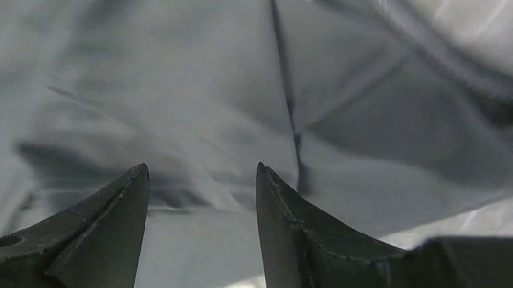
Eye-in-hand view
(1) To keep the part of the grey cloth at pixel (x=140, y=40) in the shot while discarding one half, left or right, which half goes?
Solution: right
(2) Swinging the camera to the left, is the grey cloth at pixel (x=140, y=40) lost from view later or earlier than the middle of the current shot?
Solution: later
